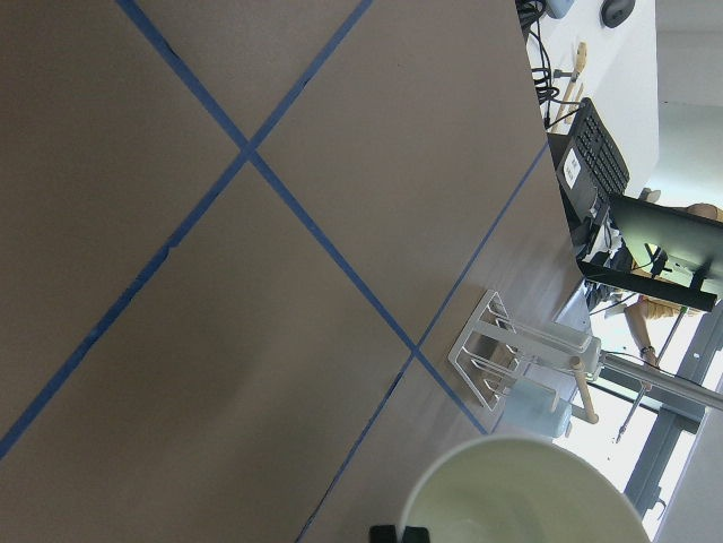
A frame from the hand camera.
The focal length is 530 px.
Question: How far is pixel (20, 507) from me, looking through this camera? In mm, please. Roughly is fine. Just the number.
Answer: 383

Question: distance from camera to pixel (673, 300)? In mm, please. Roughly is fine. Just the number.
Answer: 1137

Question: How far back from the lens is pixel (471, 92)? In mm, please. Roughly is fine. Just the number.
Answer: 642

Question: Please tell me the depth of pixel (242, 151) as seen from the camera. In mm, please. Roughly is fine. Just the number.
Answer: 432

